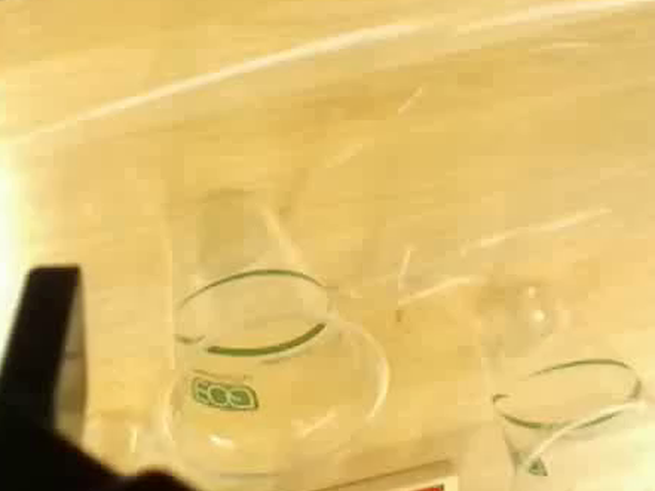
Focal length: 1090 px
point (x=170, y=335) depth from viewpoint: 0.535 m
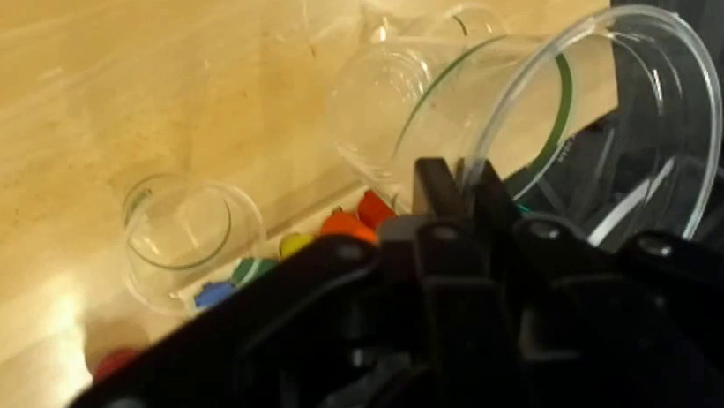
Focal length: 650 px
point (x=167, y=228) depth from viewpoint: 0.515 m
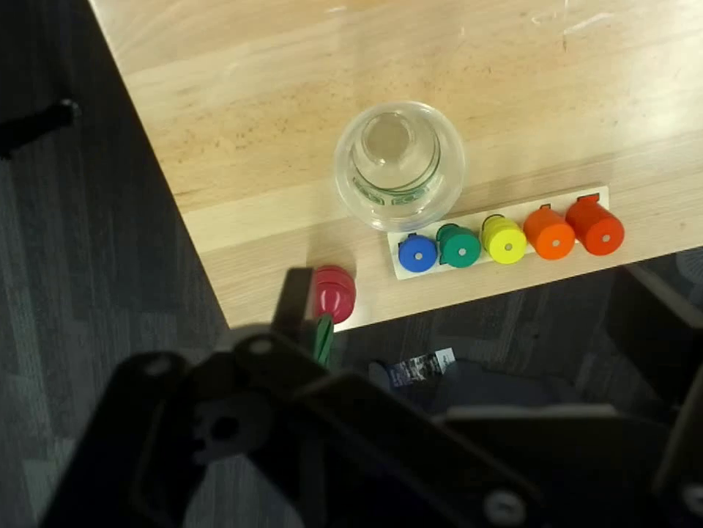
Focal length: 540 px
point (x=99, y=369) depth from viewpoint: 1.618 m
